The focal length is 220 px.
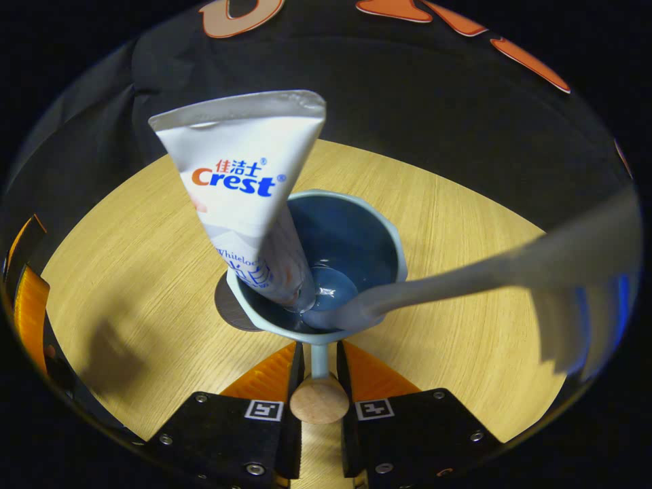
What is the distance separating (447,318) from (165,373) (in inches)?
14.27

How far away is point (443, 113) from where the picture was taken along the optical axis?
286 millimetres

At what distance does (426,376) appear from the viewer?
0.186 m

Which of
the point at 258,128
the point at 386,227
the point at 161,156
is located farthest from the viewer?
the point at 161,156

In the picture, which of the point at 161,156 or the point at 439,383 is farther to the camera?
the point at 161,156

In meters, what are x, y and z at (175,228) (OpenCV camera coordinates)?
(-0.249, -0.032, 0.297)

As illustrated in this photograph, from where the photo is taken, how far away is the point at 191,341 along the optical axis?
7.63 inches

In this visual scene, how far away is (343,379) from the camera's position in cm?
9.3

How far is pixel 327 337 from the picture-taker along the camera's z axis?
95 mm

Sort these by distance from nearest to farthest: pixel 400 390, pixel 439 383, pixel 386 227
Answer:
pixel 400 390 < pixel 386 227 < pixel 439 383

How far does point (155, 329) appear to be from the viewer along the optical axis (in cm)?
19.6

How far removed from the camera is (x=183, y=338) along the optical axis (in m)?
0.195

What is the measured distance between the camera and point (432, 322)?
0.744ft

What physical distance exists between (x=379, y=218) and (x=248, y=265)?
81mm

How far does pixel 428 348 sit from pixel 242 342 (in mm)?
213

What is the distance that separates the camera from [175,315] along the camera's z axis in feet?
0.696

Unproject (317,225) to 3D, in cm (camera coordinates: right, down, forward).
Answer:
(-0.6, -1.5, 14.8)

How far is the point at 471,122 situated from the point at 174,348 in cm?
60.4

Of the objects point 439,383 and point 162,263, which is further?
point 162,263

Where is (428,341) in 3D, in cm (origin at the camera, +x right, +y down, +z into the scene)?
(12.3, 13.0, 21.3)

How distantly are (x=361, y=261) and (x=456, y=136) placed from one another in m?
0.370

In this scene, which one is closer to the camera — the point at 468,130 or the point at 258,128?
the point at 258,128

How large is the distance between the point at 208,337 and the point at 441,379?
11.03 inches
